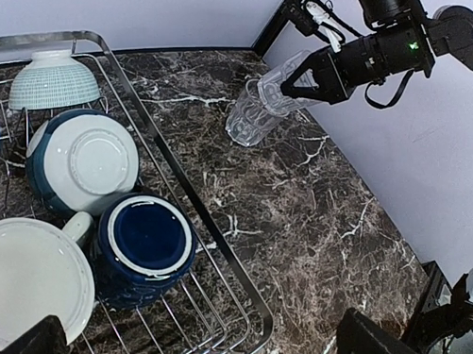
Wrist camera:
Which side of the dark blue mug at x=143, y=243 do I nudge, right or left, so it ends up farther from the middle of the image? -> right
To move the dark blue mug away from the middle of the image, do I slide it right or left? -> left
